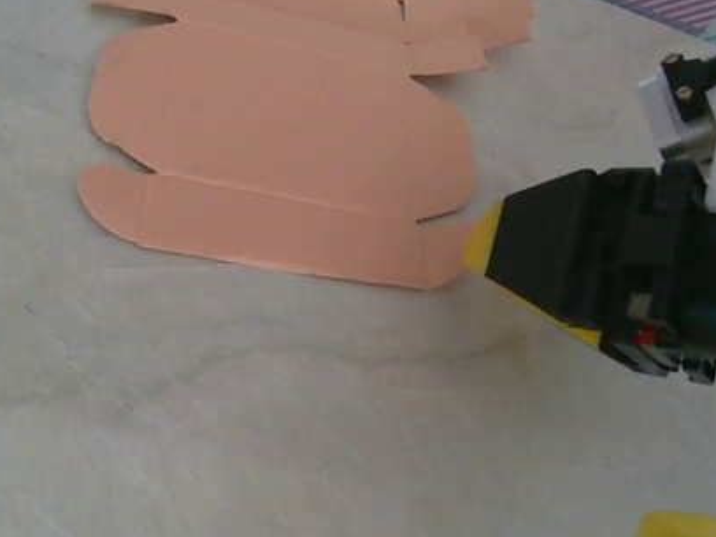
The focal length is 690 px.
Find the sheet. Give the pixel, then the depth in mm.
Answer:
(288, 150), 374 mm

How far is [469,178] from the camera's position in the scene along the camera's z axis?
1.353ft

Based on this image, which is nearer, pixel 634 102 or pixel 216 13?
pixel 216 13

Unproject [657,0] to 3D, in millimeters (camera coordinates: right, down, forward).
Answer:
(238, -215, 588)

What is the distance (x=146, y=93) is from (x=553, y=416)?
0.267 m

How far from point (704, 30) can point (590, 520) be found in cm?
45.1

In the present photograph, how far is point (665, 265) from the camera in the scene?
25.2cm

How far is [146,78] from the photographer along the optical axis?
361 millimetres

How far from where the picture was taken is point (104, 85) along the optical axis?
0.347 m

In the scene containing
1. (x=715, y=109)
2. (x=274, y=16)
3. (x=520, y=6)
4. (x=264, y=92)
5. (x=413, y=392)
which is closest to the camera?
(x=715, y=109)

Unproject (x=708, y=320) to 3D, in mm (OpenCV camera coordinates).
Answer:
(122, 18, 256)

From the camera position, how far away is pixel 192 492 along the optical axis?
0.888 feet

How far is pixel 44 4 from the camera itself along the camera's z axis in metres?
0.361

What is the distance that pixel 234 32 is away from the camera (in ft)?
1.316

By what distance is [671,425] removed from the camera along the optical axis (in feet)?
1.250

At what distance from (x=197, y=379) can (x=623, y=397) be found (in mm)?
226

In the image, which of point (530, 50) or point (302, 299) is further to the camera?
point (530, 50)

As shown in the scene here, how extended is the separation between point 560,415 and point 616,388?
0.042 meters
